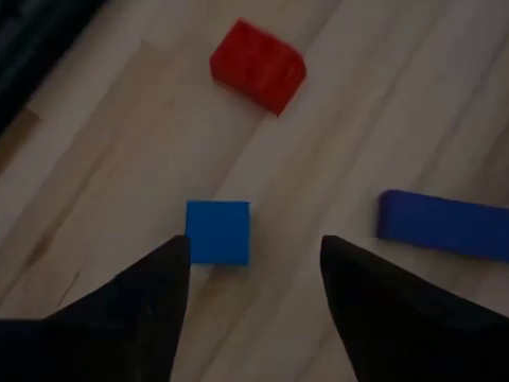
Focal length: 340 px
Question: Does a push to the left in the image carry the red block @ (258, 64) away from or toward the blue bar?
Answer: away from

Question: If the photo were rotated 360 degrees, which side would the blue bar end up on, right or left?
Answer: right

